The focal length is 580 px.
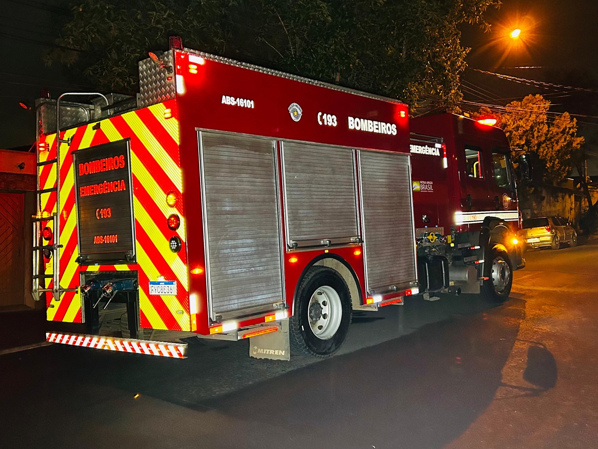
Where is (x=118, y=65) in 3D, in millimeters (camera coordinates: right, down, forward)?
(-3337, -2936, 10960)

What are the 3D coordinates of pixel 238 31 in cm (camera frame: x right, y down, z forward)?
(-129, -415, 1260)

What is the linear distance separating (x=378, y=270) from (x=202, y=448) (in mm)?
3828

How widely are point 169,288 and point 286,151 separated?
202 centimetres

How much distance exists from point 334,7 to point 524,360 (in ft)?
26.1

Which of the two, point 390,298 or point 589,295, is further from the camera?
point 589,295

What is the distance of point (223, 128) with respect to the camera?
5.95 m

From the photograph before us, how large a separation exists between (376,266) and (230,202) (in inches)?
101

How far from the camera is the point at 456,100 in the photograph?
1486 centimetres

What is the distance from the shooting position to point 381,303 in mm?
7719

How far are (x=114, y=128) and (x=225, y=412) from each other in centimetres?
318

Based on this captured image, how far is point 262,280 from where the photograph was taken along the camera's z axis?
6169 mm

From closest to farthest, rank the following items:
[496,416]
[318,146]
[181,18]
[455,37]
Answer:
[496,416] → [318,146] → [181,18] → [455,37]

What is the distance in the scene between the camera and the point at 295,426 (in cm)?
490

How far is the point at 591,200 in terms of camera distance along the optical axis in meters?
47.1

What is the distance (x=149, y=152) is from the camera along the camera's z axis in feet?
19.4

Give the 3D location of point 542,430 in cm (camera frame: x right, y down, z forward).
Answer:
(197, 167, 462)

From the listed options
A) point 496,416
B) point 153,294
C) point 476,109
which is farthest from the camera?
point 476,109

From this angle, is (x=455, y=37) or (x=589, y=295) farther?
(x=455, y=37)

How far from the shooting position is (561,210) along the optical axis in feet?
134

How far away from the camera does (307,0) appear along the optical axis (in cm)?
1046

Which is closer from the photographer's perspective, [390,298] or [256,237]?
[256,237]

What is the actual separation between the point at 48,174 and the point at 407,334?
5339mm
